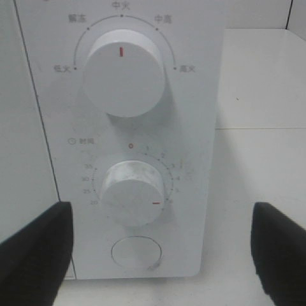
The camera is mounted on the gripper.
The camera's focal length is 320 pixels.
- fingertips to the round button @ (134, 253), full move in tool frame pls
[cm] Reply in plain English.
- For the jaws to reach the round button @ (134, 253), they need to travel 1.9 centimetres left, 8.4 centimetres down and 8.3 centimetres forward.
